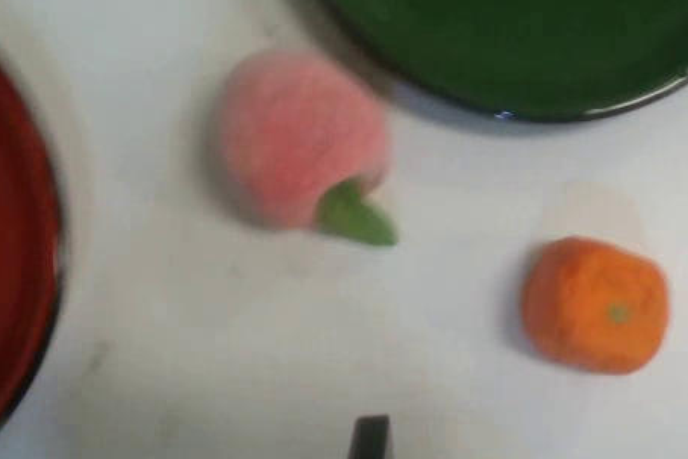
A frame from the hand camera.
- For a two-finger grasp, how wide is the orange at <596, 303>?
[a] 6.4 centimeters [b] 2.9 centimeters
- [a]
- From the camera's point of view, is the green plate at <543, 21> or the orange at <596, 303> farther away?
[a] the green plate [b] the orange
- [a]
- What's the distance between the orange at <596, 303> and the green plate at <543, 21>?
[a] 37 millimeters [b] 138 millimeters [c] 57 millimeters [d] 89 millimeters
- [b]
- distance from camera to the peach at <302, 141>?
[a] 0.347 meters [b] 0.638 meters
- [a]
